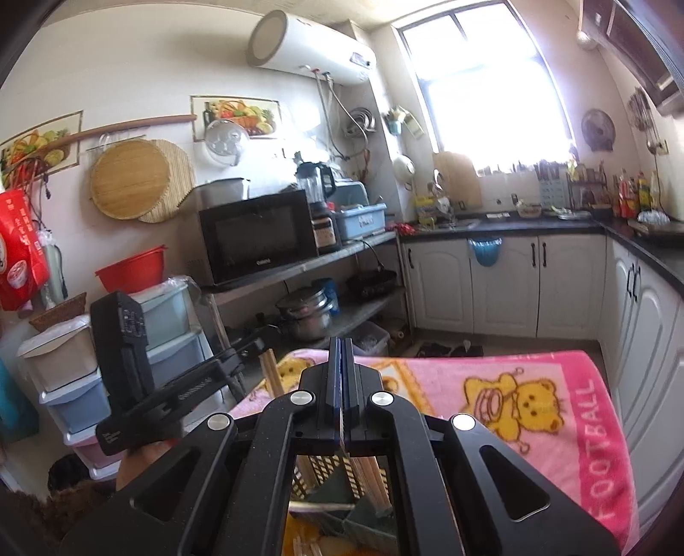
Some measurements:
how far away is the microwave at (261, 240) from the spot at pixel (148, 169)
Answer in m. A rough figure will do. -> I get 0.64 metres.
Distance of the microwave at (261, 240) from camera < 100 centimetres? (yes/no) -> Yes.
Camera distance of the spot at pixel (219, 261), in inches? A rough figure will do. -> 31 inches or so.
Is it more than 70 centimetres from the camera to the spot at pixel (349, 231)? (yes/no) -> Yes.
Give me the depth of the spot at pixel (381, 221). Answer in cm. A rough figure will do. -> Estimated at 153 centimetres.
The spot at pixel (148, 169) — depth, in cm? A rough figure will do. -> Maybe 82 centimetres.
